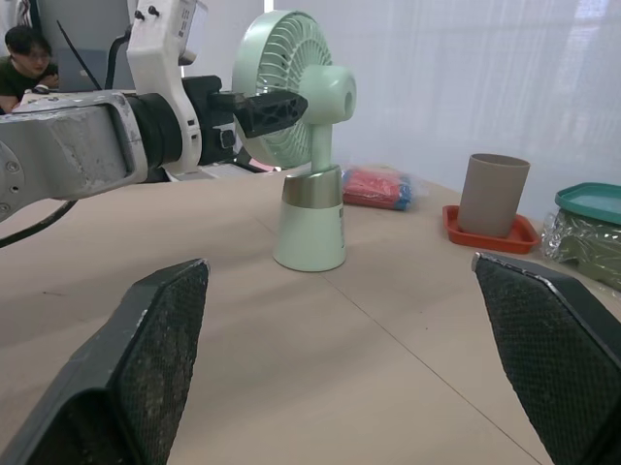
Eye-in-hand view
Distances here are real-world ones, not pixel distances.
The direct distance between pixel column 314, row 415 and pixel column 68, row 170 works out to 20.1 centimeters.
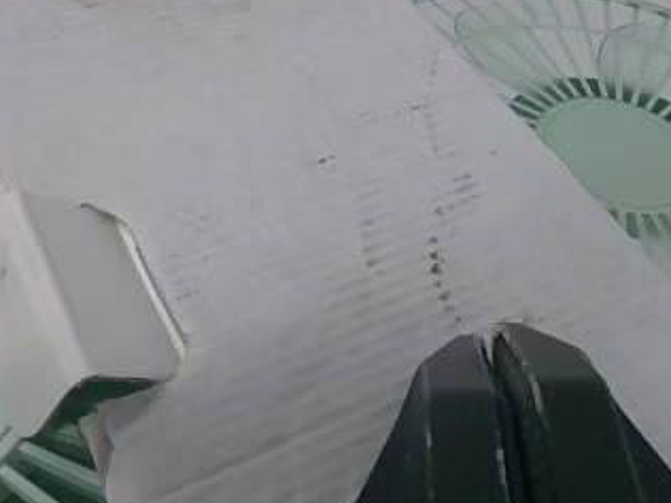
The direct distance between pixel column 659, row 353 and pixel column 449, row 223 works out to 3.6 centimeters.
